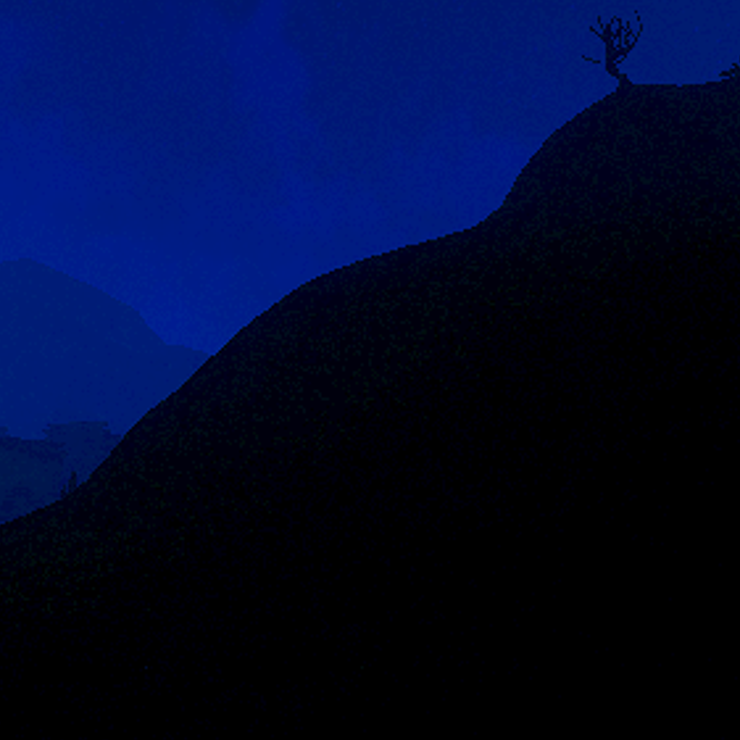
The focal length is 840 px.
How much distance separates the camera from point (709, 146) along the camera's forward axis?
30885 mm

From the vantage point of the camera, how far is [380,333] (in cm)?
2183

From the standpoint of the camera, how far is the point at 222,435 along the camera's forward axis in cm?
2204

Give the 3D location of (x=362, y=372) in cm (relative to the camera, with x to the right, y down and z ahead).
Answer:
(-22, 5, 2006)

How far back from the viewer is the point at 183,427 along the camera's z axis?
23.8 meters

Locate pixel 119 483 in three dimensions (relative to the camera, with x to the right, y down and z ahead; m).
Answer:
(-6.71, 3.12, 22.68)

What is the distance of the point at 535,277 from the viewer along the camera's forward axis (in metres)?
19.4

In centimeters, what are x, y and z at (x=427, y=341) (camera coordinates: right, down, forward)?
(119, -65, 1903)

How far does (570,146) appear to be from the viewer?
34.5 meters

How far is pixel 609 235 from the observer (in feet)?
70.2

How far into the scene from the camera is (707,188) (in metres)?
28.3

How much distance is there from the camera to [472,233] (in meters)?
29.0
